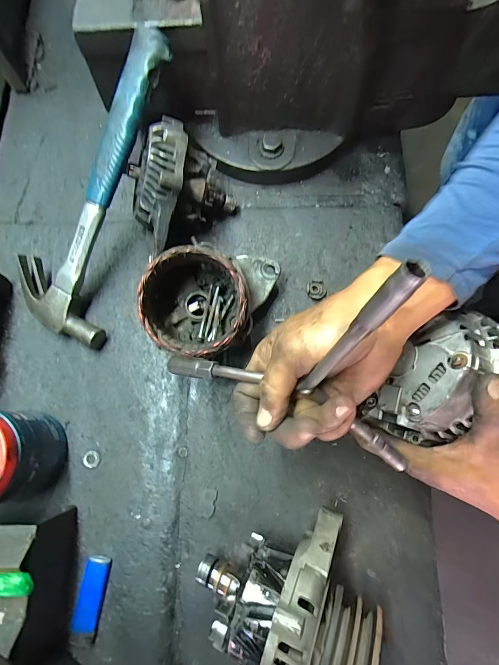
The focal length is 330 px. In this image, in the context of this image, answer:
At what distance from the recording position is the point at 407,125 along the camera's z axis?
458mm

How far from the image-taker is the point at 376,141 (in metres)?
0.472

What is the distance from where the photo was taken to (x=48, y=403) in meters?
0.395

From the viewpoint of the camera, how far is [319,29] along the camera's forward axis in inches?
12.73

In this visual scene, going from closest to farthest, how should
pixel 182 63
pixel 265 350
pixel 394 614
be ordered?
pixel 265 350
pixel 394 614
pixel 182 63

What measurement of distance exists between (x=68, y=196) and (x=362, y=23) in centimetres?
41.5

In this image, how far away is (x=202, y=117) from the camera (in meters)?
0.445

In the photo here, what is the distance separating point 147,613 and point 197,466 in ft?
0.500

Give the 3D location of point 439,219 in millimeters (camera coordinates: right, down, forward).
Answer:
(127, -75, 223)

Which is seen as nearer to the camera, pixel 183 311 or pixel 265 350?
pixel 265 350

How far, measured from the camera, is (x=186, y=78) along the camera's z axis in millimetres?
402

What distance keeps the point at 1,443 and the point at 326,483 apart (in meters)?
0.329

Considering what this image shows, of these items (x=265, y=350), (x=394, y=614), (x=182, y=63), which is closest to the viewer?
(x=265, y=350)

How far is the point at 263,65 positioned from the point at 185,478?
1.525ft

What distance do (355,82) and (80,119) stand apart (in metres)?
0.413

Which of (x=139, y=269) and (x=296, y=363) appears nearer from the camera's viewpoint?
(x=296, y=363)

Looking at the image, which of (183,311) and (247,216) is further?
(247,216)

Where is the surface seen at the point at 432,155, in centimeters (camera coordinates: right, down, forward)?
(76.5, -73.6, 140.1)

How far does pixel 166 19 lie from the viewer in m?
0.345

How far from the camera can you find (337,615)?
26.8 cm

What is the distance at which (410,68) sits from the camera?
0.392 metres

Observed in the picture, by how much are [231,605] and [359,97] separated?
554 millimetres

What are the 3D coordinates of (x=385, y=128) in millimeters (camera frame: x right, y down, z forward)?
(186, -278, 459)
